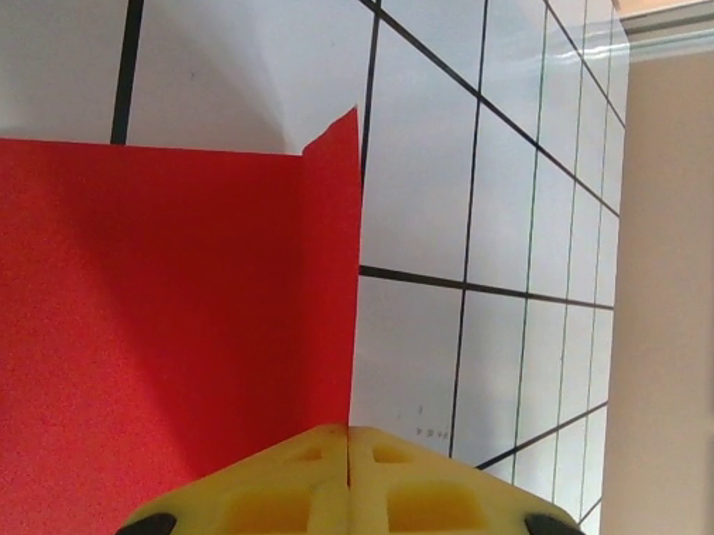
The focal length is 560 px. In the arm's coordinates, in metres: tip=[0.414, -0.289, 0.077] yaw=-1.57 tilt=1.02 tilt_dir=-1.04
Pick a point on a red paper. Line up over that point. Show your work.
Red paper: at (153, 298)
Going straight down, the gripper lands at: (118, 393)
Gap right in the image ≈ 0.009 m
Gap up in the image ≈ 0.022 m
Image right, in the arm's axes = (cos(yaw), sin(yaw)) = (cos(-1.57), sin(-1.57)) = (0.001, -1.000)
Image up, in the arm's axes = (-sin(yaw), cos(yaw)) = (1.000, 0.001)
Move = gap right · image right + gap up · image up = 0.009 · (0.001, -1.000) + 0.022 · (1.000, 0.001) = (0.022, -0.009) m
Target = tip + move = (0.414, -0.289) + (0.022, -0.009) = (0.436, -0.298) m
Distance to move = √(0.022² + (-0.009)²) = 0.024 m
Lined up already (within 0.02 m)? 0.024 ≥ 0.02, so no
